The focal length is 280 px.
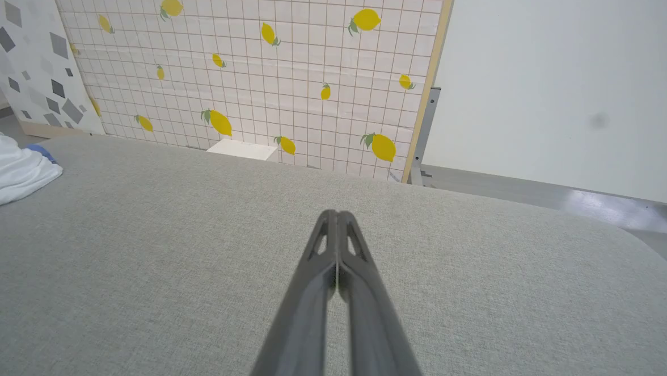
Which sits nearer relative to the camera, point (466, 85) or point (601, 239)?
point (601, 239)

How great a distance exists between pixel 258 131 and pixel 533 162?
100.0cm

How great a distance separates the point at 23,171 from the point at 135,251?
0.238m

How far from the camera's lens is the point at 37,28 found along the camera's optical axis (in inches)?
36.87

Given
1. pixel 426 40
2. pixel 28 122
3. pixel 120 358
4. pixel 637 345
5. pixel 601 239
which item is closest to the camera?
pixel 120 358

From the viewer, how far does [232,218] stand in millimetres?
328

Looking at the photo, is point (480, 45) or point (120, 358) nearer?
point (120, 358)

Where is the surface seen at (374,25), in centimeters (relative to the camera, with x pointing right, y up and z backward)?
(11.0, 43.2, -74.5)

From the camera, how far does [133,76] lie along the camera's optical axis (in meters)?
0.970

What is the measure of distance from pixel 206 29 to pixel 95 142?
52.5 centimetres

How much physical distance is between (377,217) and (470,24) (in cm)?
81.1

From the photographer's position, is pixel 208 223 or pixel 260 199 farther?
pixel 260 199

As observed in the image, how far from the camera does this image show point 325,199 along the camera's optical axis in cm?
37.8

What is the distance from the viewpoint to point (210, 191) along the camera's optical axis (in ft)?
1.223

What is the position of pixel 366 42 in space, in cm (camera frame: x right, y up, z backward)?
(9.0, 40.0, -77.1)

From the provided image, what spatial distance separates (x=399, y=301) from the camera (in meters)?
0.250

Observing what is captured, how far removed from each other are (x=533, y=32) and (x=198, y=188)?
1.010 m

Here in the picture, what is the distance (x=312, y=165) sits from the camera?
99.8cm

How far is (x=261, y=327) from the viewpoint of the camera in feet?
0.730

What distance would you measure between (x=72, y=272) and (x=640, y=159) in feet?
4.865

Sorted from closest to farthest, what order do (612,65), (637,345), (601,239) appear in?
(637,345)
(601,239)
(612,65)

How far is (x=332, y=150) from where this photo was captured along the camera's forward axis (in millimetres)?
962

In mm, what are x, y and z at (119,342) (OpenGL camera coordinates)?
(-164, -119, -204)
